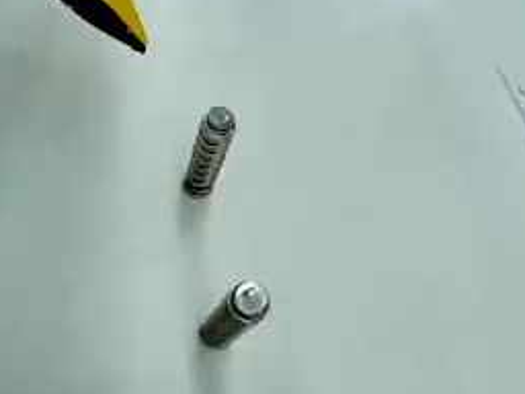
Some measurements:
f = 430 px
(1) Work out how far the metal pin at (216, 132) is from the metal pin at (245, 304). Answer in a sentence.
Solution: The metal pin at (216, 132) and the metal pin at (245, 304) sit about 7.6 centimetres from each other.
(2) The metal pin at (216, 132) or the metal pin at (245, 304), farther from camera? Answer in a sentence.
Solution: Of the metal pin at (216, 132) and the metal pin at (245, 304), the one farther from the camera is the metal pin at (216, 132).
